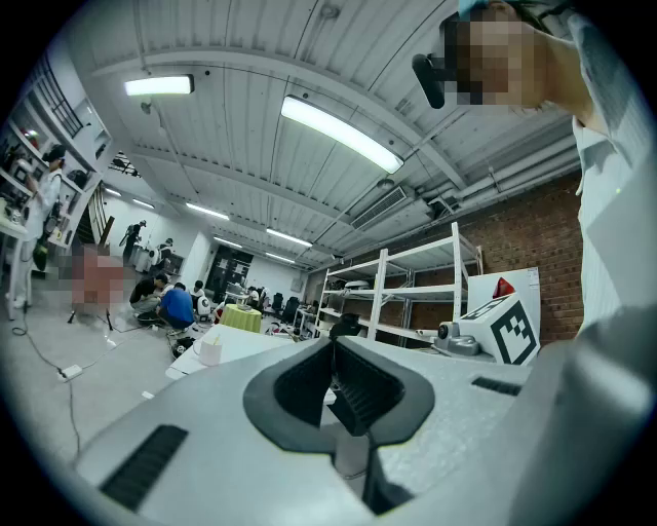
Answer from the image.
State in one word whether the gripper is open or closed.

Open

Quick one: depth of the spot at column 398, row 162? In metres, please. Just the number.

1.32

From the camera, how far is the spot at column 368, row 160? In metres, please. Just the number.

1.79

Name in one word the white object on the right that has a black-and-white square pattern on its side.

Cube

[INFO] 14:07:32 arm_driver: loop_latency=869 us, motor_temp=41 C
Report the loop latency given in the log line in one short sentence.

The loop latency is 869 us.

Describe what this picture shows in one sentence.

A fisheye view from a gripper shows a large workshop with a corrugated white ceiling, bright lights, white shelves by a brick wall, a person close by on the right, and several people working in the background.

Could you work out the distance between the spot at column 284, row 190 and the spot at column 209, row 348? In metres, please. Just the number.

2.76

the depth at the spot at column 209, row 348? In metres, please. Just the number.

0.46

